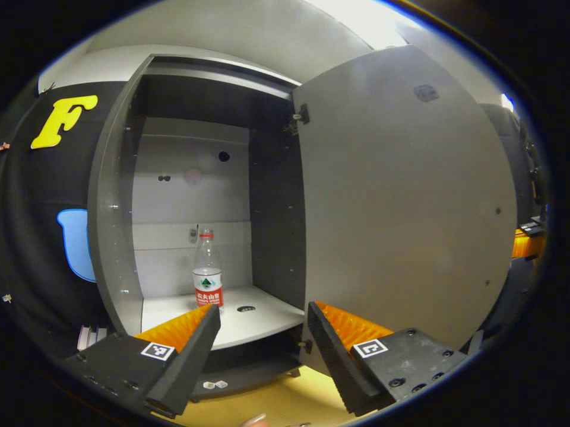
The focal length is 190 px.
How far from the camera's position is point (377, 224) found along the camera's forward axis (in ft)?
0.856

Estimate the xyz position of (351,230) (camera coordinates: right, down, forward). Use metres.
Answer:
(0.110, 0.031, 0.300)

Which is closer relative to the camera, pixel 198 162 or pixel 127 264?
pixel 127 264

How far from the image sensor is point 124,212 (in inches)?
11.79

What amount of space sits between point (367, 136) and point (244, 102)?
13.47 inches

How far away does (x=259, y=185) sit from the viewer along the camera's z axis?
0.563 m

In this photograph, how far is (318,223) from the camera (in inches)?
14.25

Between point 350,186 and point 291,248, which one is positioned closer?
point 350,186

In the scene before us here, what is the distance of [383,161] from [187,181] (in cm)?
49.8

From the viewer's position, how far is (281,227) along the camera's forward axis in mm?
472

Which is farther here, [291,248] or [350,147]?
[291,248]

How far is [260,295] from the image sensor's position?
50.1 centimetres

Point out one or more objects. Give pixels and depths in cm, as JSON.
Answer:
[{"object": "bottle", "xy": [207, 276], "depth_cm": 34.5}, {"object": "cabinet", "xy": [119, 237], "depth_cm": 23.8}]

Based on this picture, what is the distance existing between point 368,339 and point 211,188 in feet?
1.836

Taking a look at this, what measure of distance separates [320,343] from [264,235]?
445 mm

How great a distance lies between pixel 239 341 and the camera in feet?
0.861

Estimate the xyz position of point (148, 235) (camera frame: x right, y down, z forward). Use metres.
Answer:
(-0.366, 0.069, 0.413)

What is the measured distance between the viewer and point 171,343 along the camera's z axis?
0.072 meters
